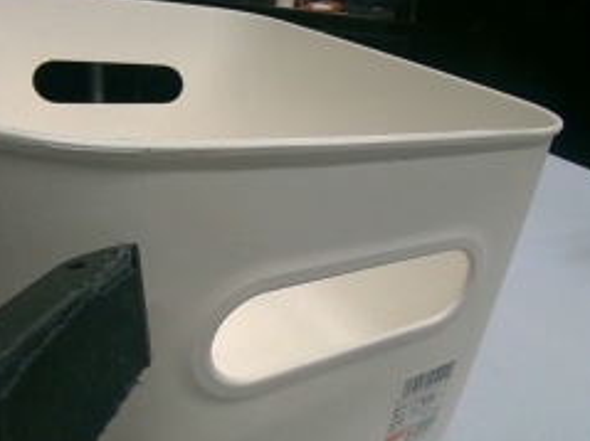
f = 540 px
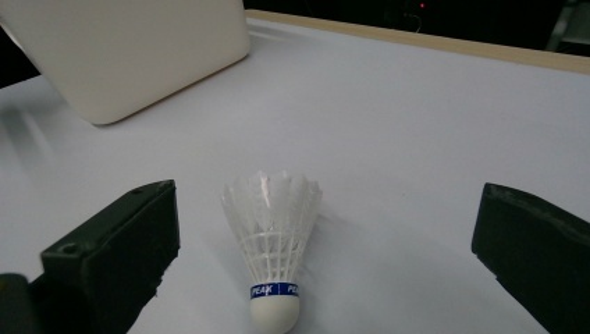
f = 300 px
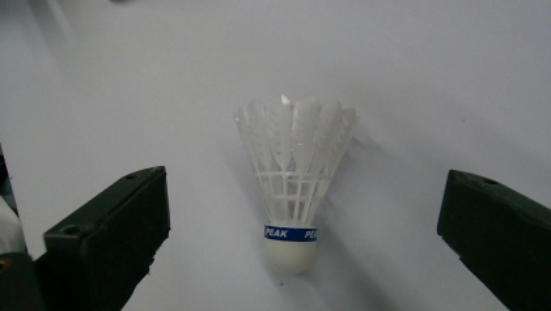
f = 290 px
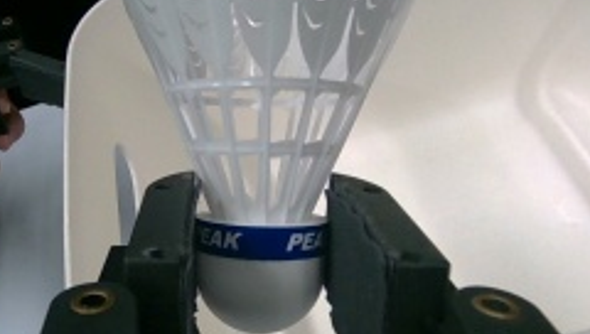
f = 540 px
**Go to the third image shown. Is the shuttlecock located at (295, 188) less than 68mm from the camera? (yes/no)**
No.

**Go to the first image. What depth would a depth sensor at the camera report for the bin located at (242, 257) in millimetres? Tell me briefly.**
Close to 124mm.

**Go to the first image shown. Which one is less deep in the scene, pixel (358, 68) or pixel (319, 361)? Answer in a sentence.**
The nearer one is pixel (319, 361).

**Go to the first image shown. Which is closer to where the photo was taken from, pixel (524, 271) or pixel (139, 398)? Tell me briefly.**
Pixel (139, 398), by the look of it.

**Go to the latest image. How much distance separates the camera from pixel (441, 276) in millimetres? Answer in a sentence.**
The camera is 73mm from pixel (441, 276).

